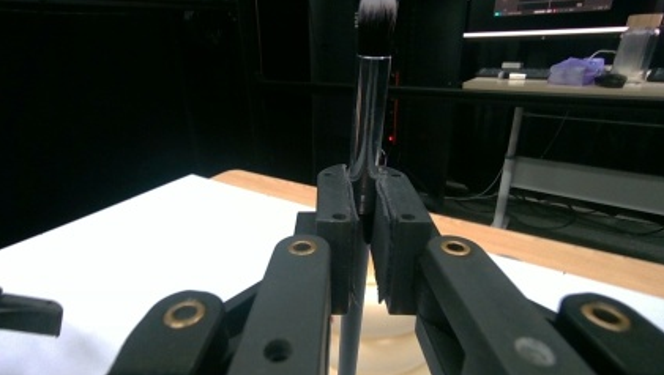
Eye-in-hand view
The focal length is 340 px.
How far is pixel (x=242, y=96) from me, looking through this camera? (in cm) Roughly is fine. Say it as you would aloud. One hundred forty-nine centimetres
Kindly provide the distance between pixel (x=608, y=129) and pixel (x=660, y=112). (in cm) Roughly is fine. Say it as you would aloud. Sixty centimetres
At what distance from the camera does pixel (x=458, y=167) appear? (in cm) Roughly is fine. Say it as you would aloud. One hundred eighty-four centimetres
Could you estimate how far pixel (x=660, y=112) is from the camera? (in cm) Roughly is fine. Say it as you would aloud. Seventy-nine centimetres
Which object, pixel (x=511, y=55) or pixel (x=615, y=278), has more distance to the camera? Pixel (x=511, y=55)
How long would a straight line from pixel (x=511, y=55) to pixel (x=615, y=278) be? (in cm) Roughly is fine. Say it as you would aloud. One hundred thirty-one centimetres
Calculate the distance from pixel (x=458, y=167) to pixel (x=347, y=107). (in cm) Roughly is fine. Say it as you would aloud. Seventy-three centimetres
